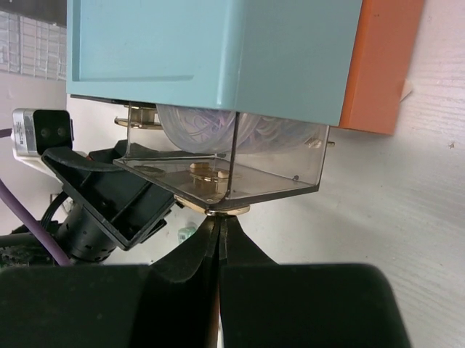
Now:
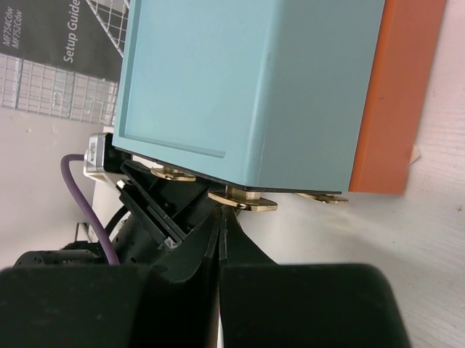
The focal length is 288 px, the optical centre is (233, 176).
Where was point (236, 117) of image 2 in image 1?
[205, 25]
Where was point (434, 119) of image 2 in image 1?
[429, 48]
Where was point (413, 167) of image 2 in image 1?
[403, 104]
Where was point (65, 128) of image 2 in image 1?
[23, 92]
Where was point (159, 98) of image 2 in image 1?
[113, 26]
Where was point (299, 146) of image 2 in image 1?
[285, 65]
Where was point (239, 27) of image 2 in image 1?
out of view
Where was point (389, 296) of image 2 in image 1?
on the gripper
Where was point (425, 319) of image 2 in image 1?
[411, 260]
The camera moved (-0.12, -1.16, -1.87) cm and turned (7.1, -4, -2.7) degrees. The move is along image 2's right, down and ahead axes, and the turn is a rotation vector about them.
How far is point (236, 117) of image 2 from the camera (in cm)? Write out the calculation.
Same point in image 1: (205, 25)
Lens distortion: small
With the camera's turn undone = (205, 25) rotated by (-7.1, 4, 2.7) degrees = (232, 68)
Shift in y = 68 - 117 = -49 px
Pixels from centre = 68 - 176 = -108 px
Depth = (focal length × move down - pixels from centre × move ahead) / shift = (288 × (-1.16) - (-108) × (-1.87)) / (-49) = (-334.08 - 201.96) / (-49) = -536.04 / (-49) = 10.9 cm
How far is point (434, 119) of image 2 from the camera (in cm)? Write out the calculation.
Same point in image 1: (429, 48)
Lens distortion: small
With the camera's turn undone = (429, 48) rotated by (-7.1, 4, 2.7) degrees = (455, 93)
Shift in y = 93 - 119 = -26 px
Pixels from centre = 93 - 176 = -83 px
Depth = (focal length × move down - pixels from centre × move ahead) / shift = (288 × (-1.16) - (-83) × (-1.87)) / (-26) = (-334.08 - 155.21) / (-26) = -489.29 / (-26) = 18.8 cm
